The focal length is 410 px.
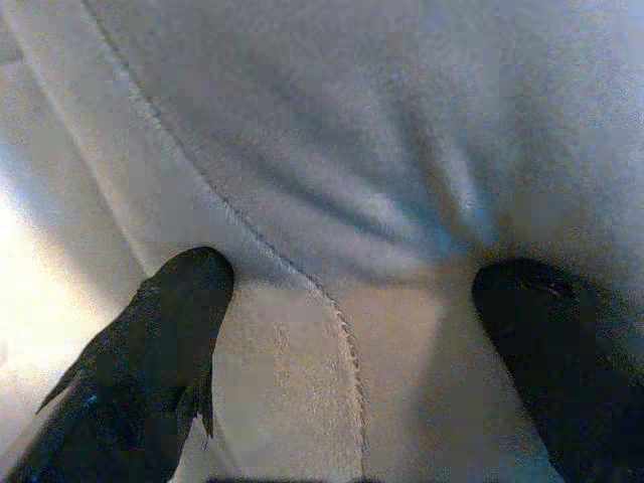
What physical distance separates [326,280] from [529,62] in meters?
0.06

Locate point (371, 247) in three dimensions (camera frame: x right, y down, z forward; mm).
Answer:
(10, 0, 86)

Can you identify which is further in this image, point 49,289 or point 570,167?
point 49,289

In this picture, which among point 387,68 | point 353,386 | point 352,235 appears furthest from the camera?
point 353,386

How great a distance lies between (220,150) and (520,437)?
8.9 centimetres

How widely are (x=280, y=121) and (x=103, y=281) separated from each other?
0.08 metres

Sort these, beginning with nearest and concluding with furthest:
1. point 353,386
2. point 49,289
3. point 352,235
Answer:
point 352,235
point 353,386
point 49,289

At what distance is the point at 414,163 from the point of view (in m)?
0.07

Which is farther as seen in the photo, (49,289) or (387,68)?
(49,289)

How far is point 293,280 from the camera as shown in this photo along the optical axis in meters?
0.09

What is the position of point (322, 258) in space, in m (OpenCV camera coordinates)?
(0.000, 0.003, 0.089)

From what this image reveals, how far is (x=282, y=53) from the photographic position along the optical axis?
6.3 cm

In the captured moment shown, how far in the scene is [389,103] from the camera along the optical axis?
0.07m

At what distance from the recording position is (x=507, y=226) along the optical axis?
0.266ft

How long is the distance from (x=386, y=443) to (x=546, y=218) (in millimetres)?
67

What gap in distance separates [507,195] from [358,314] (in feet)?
0.14

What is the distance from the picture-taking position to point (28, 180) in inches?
4.36

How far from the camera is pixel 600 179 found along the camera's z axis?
0.07 metres

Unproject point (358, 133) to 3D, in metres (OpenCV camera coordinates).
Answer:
(0.006, -0.019, 0.070)

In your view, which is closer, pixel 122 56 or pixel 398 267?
pixel 122 56

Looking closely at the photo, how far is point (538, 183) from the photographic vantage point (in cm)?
7.3

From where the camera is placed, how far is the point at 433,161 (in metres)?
0.07
